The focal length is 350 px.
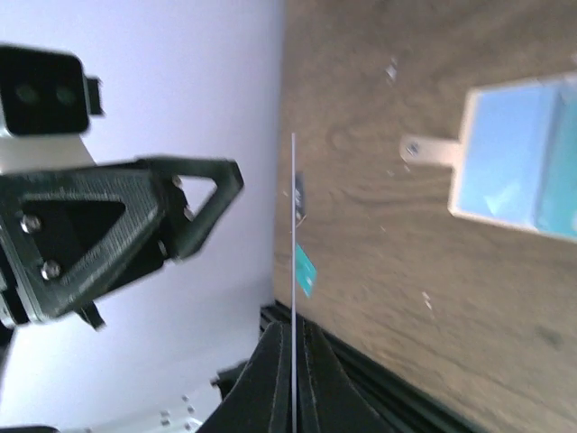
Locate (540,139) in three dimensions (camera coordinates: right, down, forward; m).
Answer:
(0.173, -0.052, 0.237)

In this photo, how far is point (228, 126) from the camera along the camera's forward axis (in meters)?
0.745

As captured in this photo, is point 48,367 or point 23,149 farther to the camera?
point 48,367

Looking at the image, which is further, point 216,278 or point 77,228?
point 216,278

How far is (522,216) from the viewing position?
0.813 ft

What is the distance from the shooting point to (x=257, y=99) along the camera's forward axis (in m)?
0.766

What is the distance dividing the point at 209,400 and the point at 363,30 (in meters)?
0.497

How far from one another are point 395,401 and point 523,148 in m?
0.278

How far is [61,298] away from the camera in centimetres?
14.5

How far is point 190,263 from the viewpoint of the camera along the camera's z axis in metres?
0.719

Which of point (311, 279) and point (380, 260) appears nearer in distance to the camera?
point (380, 260)

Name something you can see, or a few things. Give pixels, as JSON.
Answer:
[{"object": "single held card", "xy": [293, 225]}]

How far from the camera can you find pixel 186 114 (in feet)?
2.336

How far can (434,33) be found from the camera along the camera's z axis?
33.7 centimetres

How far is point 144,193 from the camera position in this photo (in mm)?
127

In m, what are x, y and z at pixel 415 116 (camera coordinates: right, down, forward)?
(0.131, -0.101, 0.357)

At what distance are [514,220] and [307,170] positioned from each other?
1.192 ft

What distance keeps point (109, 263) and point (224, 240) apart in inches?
24.03
